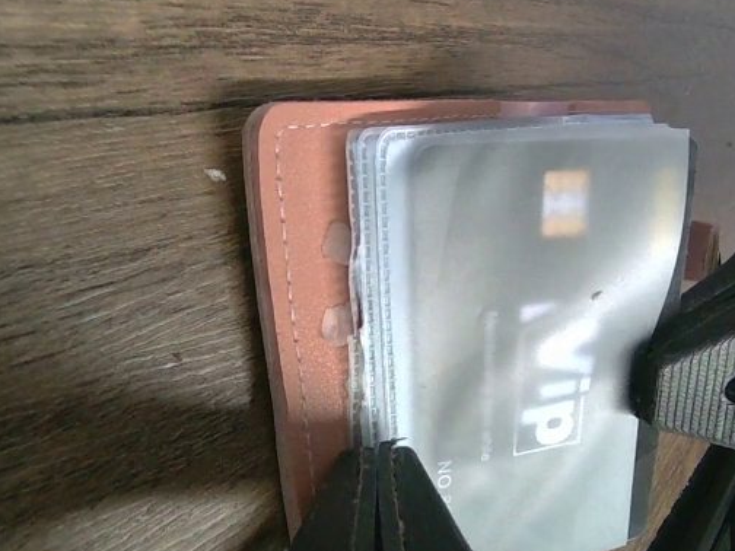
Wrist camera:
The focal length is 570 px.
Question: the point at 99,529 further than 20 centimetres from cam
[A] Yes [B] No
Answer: B

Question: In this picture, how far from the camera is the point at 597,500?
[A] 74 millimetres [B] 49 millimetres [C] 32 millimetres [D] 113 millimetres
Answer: D

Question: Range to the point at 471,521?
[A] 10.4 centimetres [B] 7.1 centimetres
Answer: A

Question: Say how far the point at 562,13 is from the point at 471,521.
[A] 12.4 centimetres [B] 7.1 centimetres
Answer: A

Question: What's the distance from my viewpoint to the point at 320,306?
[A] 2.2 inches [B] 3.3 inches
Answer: B

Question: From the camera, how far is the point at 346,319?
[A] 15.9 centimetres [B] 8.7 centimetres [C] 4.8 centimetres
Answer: B

